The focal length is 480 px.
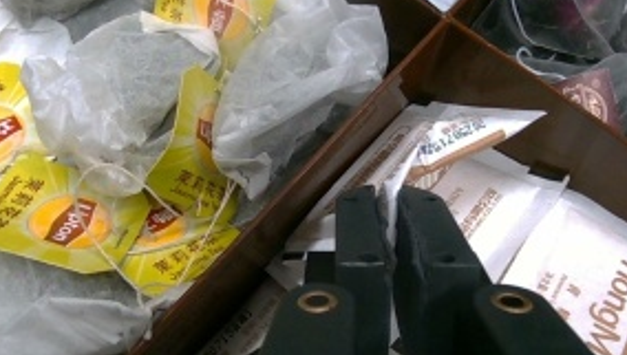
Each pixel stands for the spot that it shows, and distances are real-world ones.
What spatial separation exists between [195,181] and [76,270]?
0.030 m

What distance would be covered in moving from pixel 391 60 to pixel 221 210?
60mm

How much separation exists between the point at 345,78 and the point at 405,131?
0.81 inches

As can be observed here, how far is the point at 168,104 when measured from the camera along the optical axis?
0.107 meters

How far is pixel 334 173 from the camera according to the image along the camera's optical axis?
0.106m

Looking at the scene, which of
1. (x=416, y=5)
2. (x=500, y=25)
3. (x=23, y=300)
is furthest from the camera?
(x=500, y=25)

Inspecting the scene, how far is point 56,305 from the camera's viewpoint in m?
0.083

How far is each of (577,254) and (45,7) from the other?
0.148m

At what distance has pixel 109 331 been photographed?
84 mm

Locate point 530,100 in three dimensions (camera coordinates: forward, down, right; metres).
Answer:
(0.119, -0.020, 0.055)

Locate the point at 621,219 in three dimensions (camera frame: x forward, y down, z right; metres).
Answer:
(0.125, 0.011, 0.084)

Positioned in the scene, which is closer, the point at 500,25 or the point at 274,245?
the point at 274,245

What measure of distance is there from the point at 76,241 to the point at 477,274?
0.081 meters

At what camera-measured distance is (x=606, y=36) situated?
13.5 cm

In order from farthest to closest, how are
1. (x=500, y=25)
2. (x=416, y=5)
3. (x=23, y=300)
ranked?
(x=500, y=25) → (x=416, y=5) → (x=23, y=300)

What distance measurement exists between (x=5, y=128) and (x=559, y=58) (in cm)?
15.2

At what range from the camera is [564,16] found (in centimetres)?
13.3

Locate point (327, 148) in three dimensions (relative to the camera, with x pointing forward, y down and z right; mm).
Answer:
(111, -7, 3)

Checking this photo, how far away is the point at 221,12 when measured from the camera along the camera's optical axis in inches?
5.03

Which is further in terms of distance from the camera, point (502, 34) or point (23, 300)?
point (502, 34)

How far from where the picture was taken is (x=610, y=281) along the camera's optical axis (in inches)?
4.37

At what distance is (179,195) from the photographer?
109 millimetres
